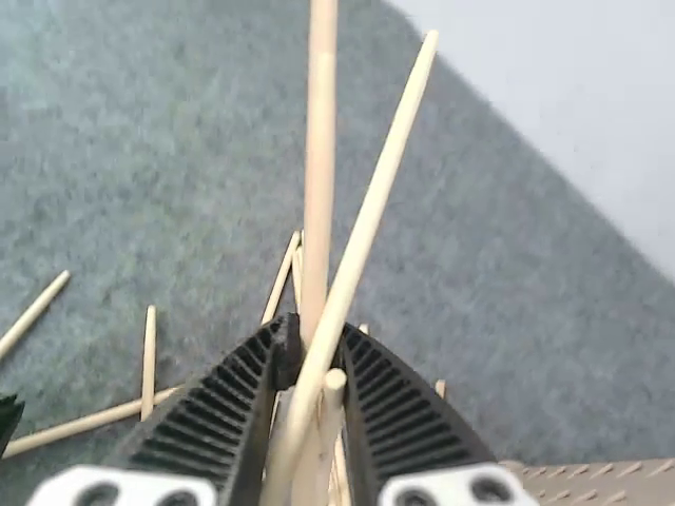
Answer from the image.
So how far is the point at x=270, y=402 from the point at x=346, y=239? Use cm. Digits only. 23.5
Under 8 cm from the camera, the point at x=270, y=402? Nope.
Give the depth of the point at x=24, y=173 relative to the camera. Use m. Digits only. 0.312
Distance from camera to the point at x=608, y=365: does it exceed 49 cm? Nope.
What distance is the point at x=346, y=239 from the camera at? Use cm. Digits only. 34.1
